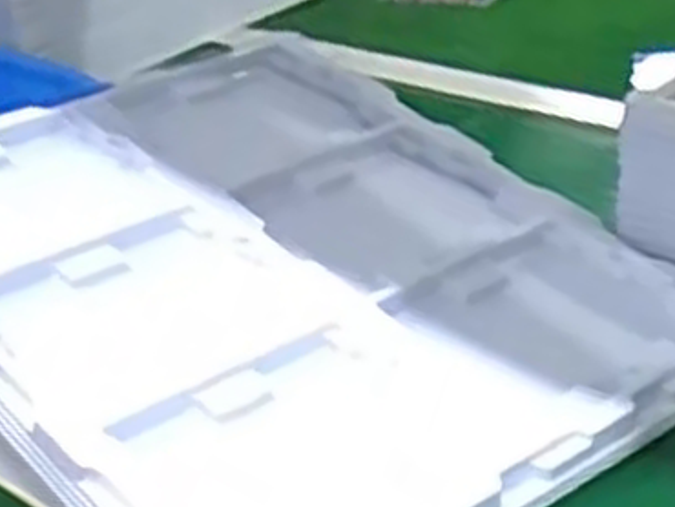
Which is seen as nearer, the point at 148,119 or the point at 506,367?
the point at 506,367

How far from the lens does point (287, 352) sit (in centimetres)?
54.3

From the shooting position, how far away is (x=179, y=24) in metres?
1.022

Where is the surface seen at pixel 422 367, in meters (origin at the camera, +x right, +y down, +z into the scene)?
(0.034, 0.046, 0.547)

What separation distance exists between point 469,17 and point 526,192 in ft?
1.478

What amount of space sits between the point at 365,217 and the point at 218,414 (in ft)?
0.507

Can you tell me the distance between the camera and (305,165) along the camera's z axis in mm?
658

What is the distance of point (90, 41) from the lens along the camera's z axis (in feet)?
3.194

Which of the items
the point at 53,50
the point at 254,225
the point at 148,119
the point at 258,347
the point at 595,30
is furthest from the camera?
the point at 595,30

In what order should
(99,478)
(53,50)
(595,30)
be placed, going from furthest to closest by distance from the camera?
(595,30), (53,50), (99,478)

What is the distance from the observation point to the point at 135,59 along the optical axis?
100.0 centimetres

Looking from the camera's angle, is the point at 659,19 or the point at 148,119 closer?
the point at 148,119

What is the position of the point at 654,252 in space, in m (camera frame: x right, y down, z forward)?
(0.141, 0.000, 0.616)

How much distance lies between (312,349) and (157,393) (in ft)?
0.232

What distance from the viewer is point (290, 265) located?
23.16 inches

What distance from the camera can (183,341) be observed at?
0.539 m

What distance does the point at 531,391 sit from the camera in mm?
538

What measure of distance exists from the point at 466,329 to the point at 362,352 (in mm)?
49

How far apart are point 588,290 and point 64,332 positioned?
22.8 cm

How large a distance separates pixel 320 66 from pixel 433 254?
159mm

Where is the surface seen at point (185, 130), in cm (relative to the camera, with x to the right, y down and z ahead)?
(-7.5, -6.0, 66.6)

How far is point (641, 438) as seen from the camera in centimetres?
53.1

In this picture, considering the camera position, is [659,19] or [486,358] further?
[659,19]
